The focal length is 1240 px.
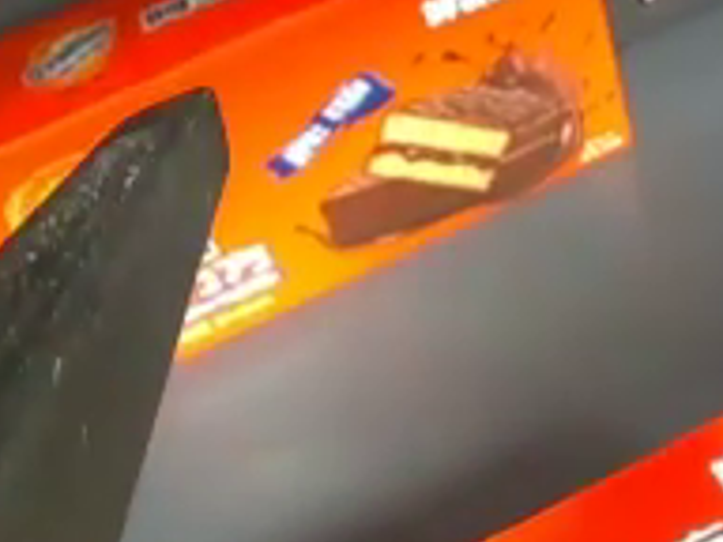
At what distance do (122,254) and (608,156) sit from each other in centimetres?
29.2

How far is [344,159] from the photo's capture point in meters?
0.341

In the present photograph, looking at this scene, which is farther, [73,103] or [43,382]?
[73,103]

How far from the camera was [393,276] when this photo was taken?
37.5 cm

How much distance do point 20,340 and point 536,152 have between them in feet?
0.939

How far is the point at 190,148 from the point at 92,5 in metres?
0.224

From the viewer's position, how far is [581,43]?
1.101 ft

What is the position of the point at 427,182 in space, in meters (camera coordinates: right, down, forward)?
(0.020, -0.025, 0.359)

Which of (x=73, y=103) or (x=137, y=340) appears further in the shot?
(x=73, y=103)

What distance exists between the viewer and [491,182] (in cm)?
36.8

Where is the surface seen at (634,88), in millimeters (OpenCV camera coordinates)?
(87, -58, 388)

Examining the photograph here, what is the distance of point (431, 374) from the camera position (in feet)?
1.149

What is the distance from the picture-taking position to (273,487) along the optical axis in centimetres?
34.6

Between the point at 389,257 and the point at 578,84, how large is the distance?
7.8 cm

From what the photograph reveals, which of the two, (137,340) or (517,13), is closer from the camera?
(137,340)

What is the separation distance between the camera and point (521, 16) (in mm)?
322

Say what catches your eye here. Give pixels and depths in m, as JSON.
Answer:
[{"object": "back orange box", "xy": [269, 43], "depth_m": 0.306}]

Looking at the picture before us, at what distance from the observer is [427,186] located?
0.359 meters
